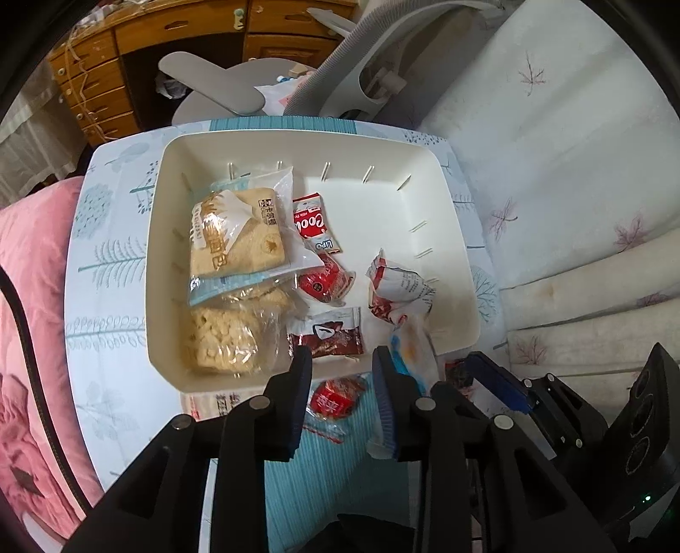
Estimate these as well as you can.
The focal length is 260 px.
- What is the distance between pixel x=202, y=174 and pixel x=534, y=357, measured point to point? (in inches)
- Around 21.2in.
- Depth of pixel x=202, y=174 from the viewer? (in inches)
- It's 10.4in away.
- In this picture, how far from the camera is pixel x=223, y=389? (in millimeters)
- About 178mm from the camera.
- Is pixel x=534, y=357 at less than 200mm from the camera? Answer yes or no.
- No.
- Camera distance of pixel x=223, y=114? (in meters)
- 0.523m or so.
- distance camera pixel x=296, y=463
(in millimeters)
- Pixel x=296, y=463 sits about 253mm away.
